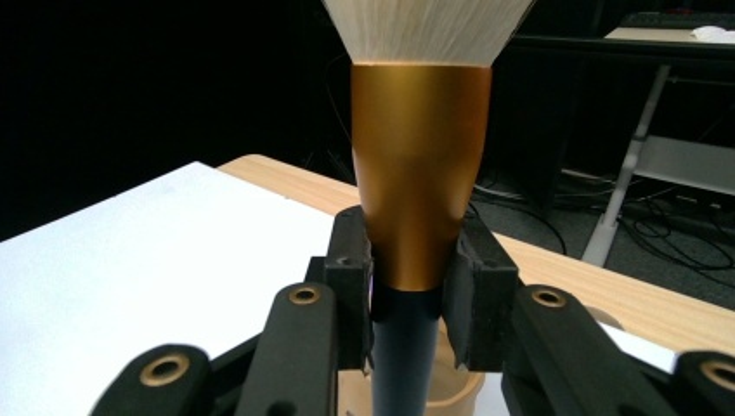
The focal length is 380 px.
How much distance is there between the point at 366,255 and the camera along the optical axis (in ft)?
0.253

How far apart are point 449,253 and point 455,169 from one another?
0.022m

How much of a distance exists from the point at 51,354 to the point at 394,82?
35.9 centimetres

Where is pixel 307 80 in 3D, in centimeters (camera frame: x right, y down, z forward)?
(-19.7, -42.3, 125.3)

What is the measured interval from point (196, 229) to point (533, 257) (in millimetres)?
365

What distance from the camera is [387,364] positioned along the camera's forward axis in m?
0.097

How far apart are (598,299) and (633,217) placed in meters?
1.464

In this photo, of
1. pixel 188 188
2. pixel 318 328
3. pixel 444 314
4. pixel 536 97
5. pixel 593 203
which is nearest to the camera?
pixel 318 328

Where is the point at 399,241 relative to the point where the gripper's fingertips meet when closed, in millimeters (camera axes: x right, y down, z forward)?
(-2, 1, -32)

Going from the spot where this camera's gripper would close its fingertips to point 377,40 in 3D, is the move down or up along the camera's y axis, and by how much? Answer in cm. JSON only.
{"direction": "up", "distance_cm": 3.5}

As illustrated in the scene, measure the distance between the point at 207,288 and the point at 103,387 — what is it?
0.339 ft

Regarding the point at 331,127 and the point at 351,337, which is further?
the point at 331,127

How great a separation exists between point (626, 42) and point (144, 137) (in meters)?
1.048

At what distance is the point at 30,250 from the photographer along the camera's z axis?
1.320 ft

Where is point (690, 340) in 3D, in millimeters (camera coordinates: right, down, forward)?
(253, 104, 292)

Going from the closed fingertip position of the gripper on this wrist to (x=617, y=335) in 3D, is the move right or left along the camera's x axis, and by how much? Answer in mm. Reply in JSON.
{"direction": "right", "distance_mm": 180}

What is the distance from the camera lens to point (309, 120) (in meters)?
1.342

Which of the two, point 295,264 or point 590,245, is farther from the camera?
point 590,245

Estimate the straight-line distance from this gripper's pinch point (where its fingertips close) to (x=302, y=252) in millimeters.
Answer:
281

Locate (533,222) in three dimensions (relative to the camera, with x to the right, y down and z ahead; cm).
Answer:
(67.8, 6.2, 153.6)

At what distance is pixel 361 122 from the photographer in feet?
0.241

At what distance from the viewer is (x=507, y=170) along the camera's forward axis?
63.27 inches

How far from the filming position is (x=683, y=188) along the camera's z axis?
1492 mm

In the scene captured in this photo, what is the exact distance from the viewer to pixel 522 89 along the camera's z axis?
137.5 cm

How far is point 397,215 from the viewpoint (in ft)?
0.254

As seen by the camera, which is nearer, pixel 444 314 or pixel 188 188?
pixel 444 314

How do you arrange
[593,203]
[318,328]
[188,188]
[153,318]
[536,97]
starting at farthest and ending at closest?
[593,203], [536,97], [188,188], [153,318], [318,328]
